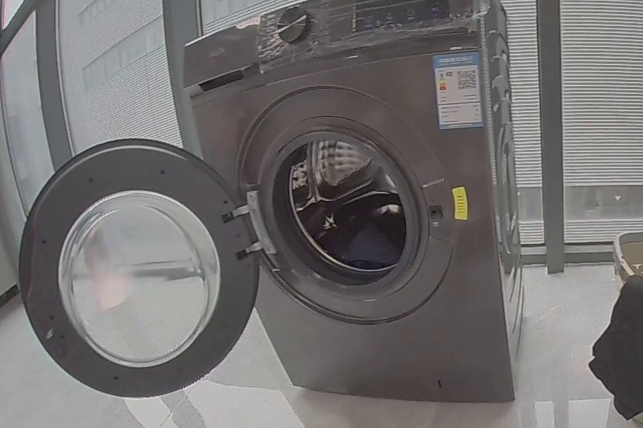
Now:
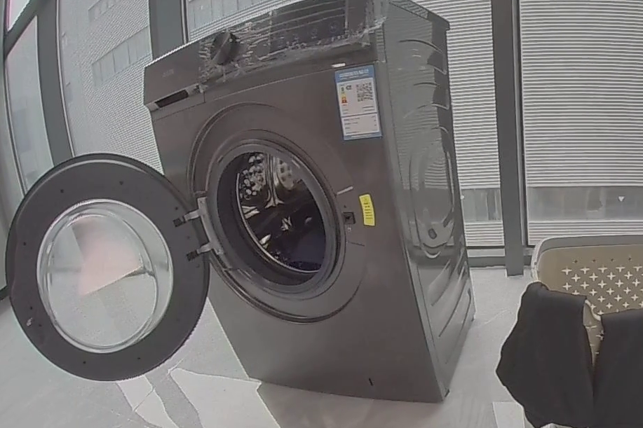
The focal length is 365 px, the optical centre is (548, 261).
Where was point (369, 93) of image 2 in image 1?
[472, 81]
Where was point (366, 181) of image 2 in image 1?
[461, 173]
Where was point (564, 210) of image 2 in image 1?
[601, 208]
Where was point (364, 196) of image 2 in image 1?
[457, 189]
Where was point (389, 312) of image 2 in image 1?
[470, 310]
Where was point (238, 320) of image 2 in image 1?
[286, 324]
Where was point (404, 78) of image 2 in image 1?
[494, 69]
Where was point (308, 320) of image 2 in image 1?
[373, 322]
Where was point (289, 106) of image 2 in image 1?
[374, 91]
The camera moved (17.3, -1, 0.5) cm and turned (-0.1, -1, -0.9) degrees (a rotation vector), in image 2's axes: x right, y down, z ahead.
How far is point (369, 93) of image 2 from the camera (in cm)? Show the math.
Match in image 1: (472, 81)
Lens distortion: too large to triangulate
Estimated depth ~ 48.7 cm
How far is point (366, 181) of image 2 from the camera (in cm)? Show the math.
Match in image 1: (461, 173)
Lens distortion: too large to triangulate
Estimated depth ~ 55.2 cm
